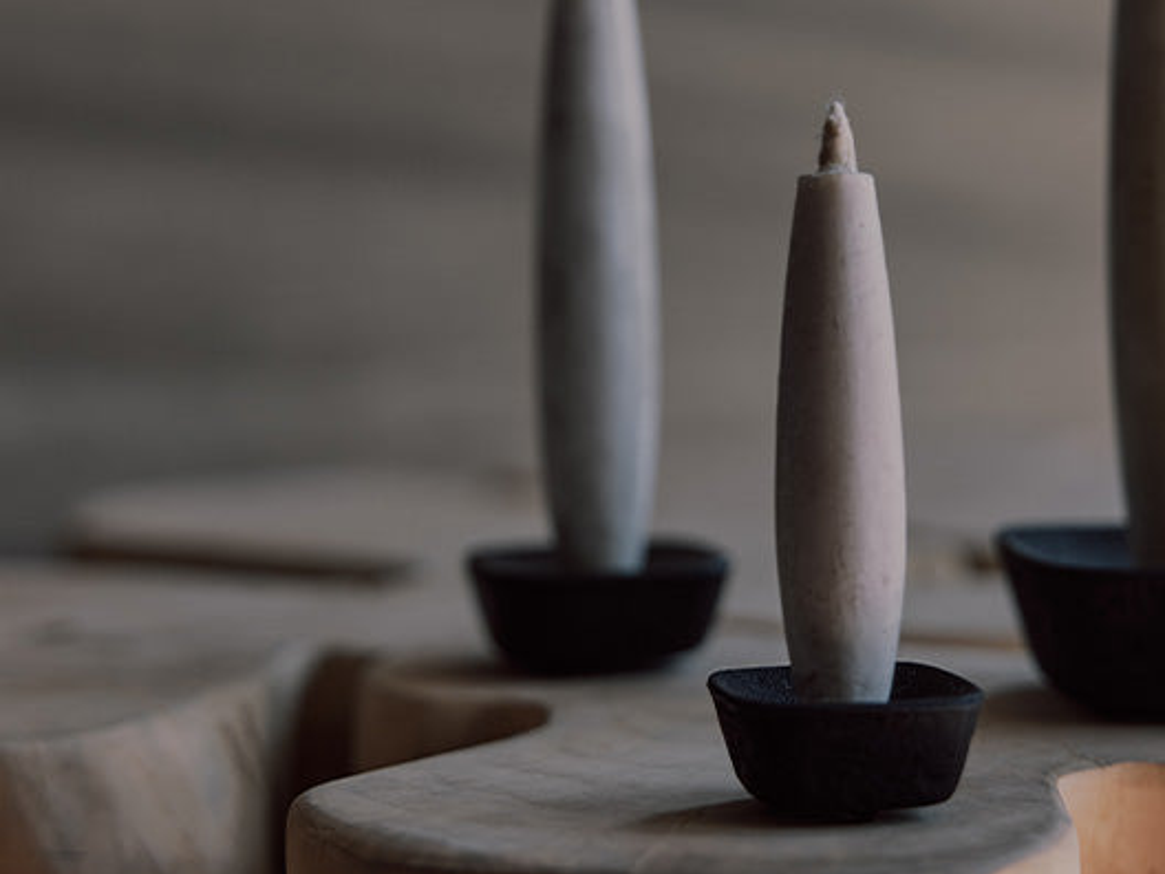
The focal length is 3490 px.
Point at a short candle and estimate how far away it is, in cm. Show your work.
Position in the image: (837, 438)
Edges: (837, 102), (841, 698)
Apparent size = √((841 − 837)² + (698 − 102)²) = 596 px
Real size ≈ 10.0 cm
Depth = focal length × real size / apparent size = 3490 × 10.0 / 596 = 58.6 cm
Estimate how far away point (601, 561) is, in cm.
72.2
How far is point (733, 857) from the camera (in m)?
0.57
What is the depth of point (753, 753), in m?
0.59
